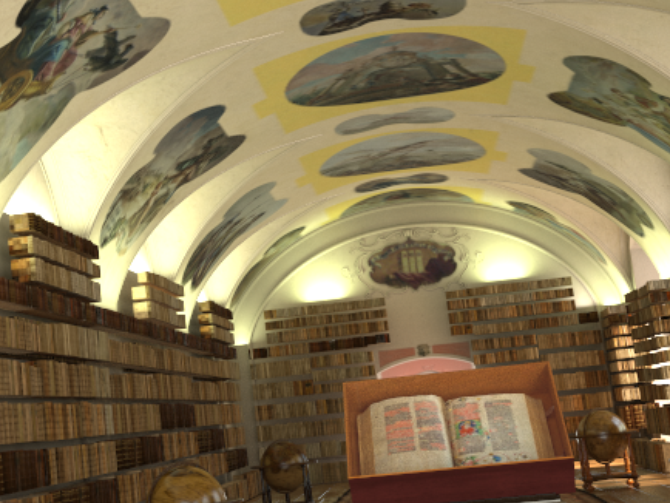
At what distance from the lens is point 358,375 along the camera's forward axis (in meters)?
38.2

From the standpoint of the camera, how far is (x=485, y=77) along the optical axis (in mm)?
24400

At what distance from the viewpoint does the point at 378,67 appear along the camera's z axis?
23.4 m

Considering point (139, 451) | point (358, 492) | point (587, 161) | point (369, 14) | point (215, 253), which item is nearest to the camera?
point (358, 492)

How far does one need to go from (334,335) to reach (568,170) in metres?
10.0

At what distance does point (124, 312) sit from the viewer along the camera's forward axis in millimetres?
26318

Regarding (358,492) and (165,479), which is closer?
(358,492)

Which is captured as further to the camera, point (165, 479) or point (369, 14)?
point (369, 14)

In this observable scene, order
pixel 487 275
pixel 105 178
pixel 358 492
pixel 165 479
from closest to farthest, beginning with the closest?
pixel 358 492
pixel 165 479
pixel 105 178
pixel 487 275

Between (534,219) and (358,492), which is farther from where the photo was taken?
(534,219)

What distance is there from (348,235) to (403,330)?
3.11 metres

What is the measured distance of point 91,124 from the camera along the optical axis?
2089cm

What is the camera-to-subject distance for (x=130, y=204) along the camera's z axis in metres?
23.3

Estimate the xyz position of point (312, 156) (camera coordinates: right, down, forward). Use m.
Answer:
(-0.49, -2.05, 29.61)

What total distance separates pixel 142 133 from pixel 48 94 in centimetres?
450

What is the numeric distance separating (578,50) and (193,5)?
22.8 feet

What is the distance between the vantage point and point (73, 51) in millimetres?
16300

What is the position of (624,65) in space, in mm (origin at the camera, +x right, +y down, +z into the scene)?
(4420, -2876, 21487)

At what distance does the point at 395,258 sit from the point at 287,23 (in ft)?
66.0

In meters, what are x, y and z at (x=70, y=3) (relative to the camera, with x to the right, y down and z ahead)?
(-2.97, -2.78, 15.05)

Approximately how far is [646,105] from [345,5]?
619cm

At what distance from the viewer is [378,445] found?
809 centimetres

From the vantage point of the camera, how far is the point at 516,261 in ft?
128
